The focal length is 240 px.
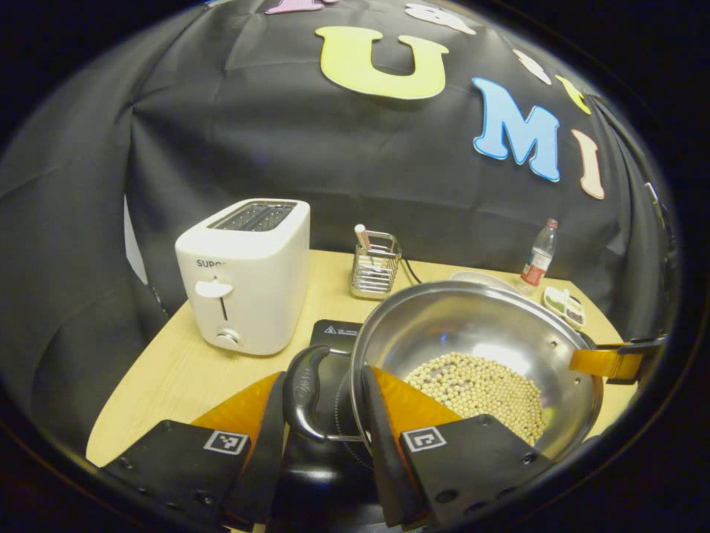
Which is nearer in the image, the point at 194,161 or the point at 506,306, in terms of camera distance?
the point at 506,306

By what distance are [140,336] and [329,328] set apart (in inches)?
21.95

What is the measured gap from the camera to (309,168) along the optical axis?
495 mm

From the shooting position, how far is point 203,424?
0.059 m

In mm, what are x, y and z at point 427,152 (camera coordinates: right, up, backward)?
(189, 313, -502)

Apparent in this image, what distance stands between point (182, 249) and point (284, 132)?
406 mm

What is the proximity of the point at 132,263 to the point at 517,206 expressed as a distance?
116.4 cm

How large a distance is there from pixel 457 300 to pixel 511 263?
588 millimetres

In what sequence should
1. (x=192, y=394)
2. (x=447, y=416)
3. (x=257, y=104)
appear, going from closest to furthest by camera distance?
(x=447, y=416) < (x=192, y=394) < (x=257, y=104)

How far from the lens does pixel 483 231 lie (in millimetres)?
608

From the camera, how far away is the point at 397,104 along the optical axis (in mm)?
432

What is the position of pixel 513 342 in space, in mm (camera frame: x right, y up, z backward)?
(204, -104, -234)

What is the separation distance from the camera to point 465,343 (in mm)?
244

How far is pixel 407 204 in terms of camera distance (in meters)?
0.566

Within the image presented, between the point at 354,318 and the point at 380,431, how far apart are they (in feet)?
1.101

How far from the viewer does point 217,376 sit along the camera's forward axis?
0.779 feet

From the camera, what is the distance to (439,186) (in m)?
0.545

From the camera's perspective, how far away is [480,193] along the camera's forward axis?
1.820ft

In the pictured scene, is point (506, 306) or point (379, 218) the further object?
point (379, 218)

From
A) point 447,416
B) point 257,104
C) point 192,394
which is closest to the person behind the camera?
point 447,416

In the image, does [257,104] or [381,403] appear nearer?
[381,403]

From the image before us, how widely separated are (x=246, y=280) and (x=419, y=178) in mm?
491

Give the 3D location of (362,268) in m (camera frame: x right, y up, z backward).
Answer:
(0.015, -0.004, -0.446)
